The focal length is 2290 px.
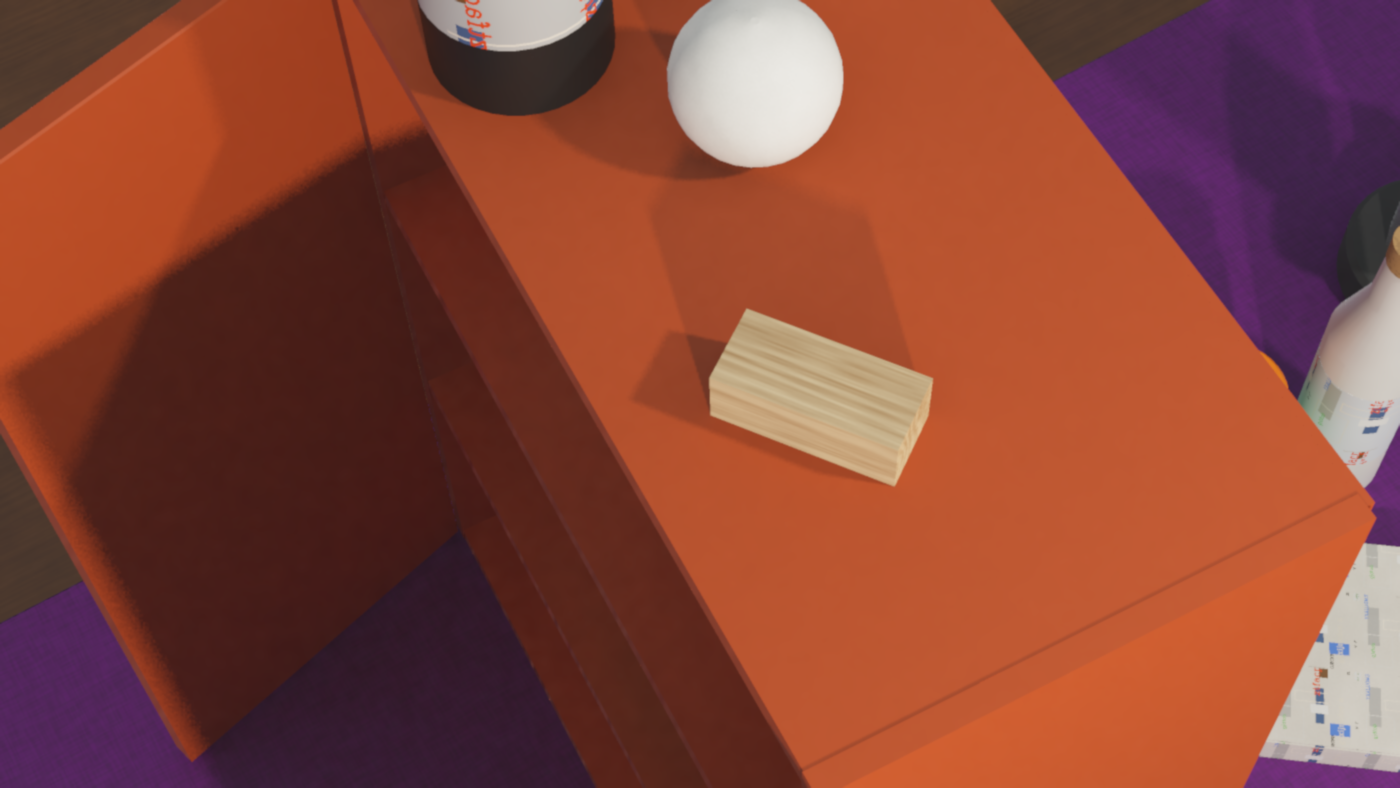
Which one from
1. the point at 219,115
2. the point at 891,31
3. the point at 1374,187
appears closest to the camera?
the point at 891,31

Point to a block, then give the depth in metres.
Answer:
[820, 396], 0.805 metres

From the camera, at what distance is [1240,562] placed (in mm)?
797

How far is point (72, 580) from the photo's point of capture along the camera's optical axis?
2173 mm

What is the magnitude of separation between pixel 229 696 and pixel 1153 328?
67.7 cm

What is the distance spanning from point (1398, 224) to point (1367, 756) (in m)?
0.346

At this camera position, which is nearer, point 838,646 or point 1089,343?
point 838,646

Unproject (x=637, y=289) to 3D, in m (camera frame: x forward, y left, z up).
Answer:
(0.861, 0.023, 0.039)

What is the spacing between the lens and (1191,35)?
1608 mm

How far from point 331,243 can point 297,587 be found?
0.888ft

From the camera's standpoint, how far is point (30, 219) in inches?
36.72

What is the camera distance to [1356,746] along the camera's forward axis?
1308 mm

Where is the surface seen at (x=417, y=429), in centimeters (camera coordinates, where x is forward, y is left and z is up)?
(129.3, 15.9, -2.0)

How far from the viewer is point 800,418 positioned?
80.5 centimetres

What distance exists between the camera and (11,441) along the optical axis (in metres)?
1.021

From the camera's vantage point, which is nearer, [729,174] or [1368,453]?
[729,174]

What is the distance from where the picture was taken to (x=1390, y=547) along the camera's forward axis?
1.373 metres

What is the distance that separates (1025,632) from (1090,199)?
7.31 inches
